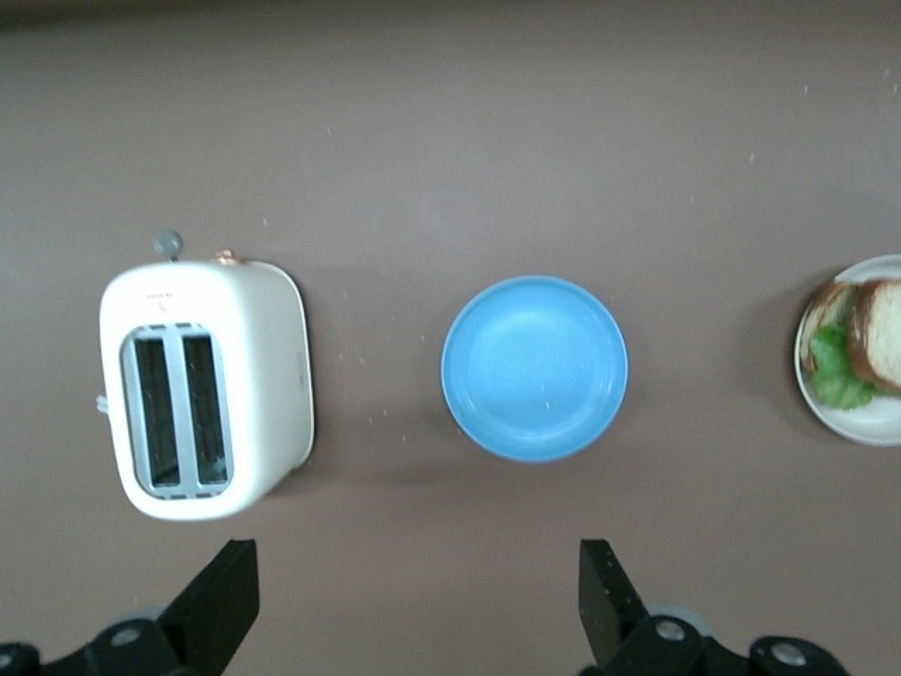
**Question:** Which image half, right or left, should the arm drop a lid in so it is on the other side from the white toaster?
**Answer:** right

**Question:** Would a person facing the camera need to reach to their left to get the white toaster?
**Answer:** no

